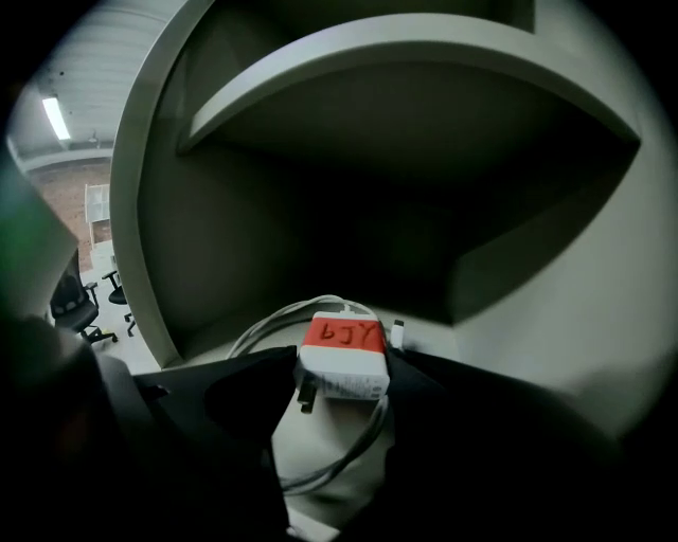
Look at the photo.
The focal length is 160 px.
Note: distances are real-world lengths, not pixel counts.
The spot at (491,265) and the spot at (410,234) are 23cm apart.
The spot at (466,264) and the spot at (198,292) are 36cm apart.
The spot at (272,297) and the spot at (376,344) are 20cm apart.
From the viewpoint, the spot at (466,264) is farther than the spot at (255,333) by approximately 5cm.
Of the spot at (272,297) and the spot at (410,234), the more remote from the camera is the spot at (410,234).
